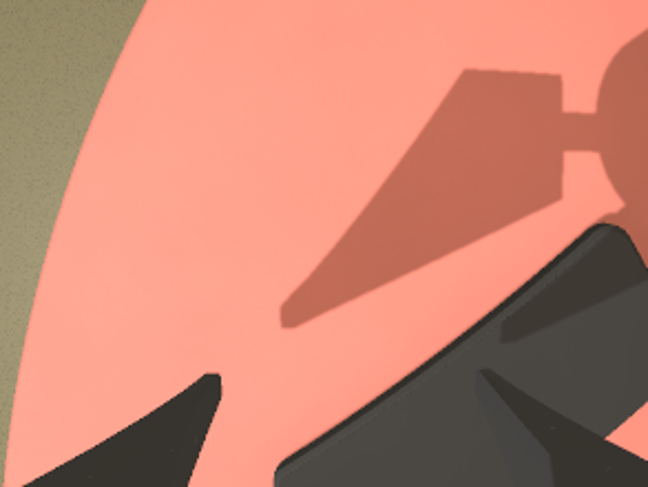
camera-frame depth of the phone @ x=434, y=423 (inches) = 6
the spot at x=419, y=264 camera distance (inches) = 5
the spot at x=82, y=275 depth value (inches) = 6
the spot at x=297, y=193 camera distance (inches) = 5
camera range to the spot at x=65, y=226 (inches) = 6
